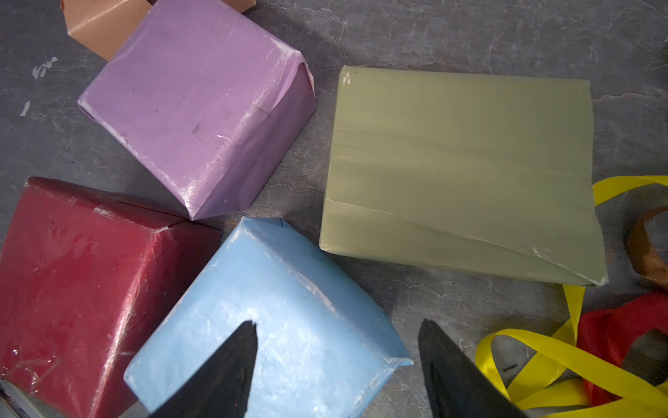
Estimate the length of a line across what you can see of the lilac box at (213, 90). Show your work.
True span ≈ 12.8 cm
Endpoints: (149, 170), (263, 29)
Apparent span = √((263 - 149)² + (170 - 29)²) = 181 px
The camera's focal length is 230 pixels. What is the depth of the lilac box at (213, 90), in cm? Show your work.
Depth = focal length · true span / apparent span = 230 · 12.8 / 181 = 16.3 cm
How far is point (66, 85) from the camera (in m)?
0.294
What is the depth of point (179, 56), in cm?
18.1
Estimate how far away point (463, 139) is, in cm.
16.1
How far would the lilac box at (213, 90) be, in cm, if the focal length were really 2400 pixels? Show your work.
Depth = focal length · true span / apparent span = 2400 · 12.8 / 181 = 169.7 cm
